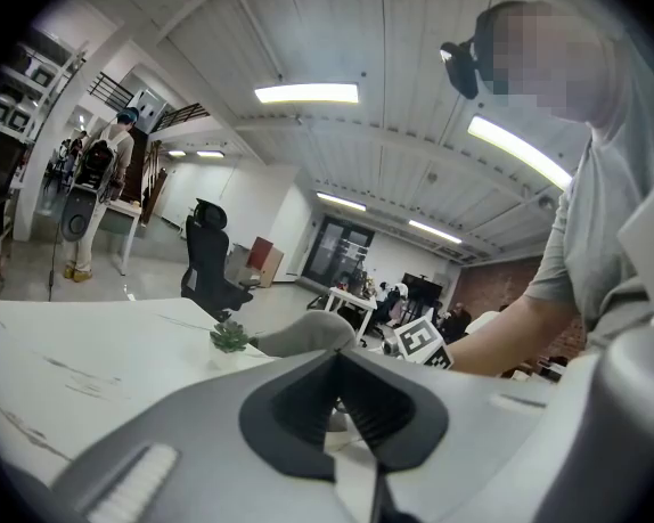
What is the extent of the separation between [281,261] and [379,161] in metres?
3.191

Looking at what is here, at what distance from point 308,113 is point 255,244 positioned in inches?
101.37

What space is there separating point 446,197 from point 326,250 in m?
3.019

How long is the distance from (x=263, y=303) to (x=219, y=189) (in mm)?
3208

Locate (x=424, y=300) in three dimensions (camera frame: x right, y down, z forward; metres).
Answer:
(2.641, 1.050, 4.220)

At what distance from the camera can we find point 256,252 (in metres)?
3.427

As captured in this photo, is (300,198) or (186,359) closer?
(186,359)

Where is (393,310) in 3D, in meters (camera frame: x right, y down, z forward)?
(1.371, 1.011, 3.323)

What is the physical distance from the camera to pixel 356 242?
14.511ft

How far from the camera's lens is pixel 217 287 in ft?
3.847

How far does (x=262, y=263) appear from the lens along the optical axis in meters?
3.377

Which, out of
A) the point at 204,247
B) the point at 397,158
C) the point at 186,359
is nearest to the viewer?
the point at 186,359

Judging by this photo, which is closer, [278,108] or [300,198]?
[278,108]

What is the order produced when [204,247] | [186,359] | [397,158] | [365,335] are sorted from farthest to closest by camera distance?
[365,335] > [397,158] > [204,247] > [186,359]

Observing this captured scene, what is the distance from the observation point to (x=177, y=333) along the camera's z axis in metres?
0.285

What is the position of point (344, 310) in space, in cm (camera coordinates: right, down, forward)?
(26.8, 74.9, 255.4)

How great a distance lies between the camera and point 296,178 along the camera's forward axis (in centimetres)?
360.4

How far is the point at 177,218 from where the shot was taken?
4.050 meters

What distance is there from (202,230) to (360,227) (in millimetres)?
3879

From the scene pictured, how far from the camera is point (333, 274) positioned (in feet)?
14.645

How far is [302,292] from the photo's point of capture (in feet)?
15.321

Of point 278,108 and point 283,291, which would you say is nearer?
point 278,108

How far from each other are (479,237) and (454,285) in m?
1.414
